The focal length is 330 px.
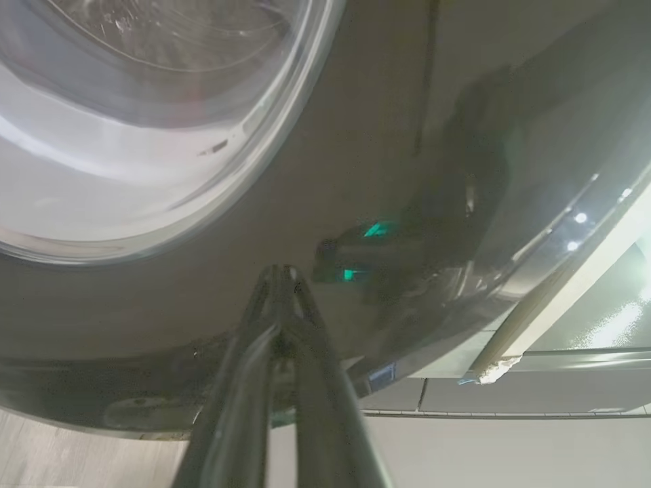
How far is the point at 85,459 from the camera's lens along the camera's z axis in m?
0.671

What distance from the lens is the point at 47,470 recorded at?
574 mm

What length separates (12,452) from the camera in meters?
0.510

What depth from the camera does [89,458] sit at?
682 millimetres

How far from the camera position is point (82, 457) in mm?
664
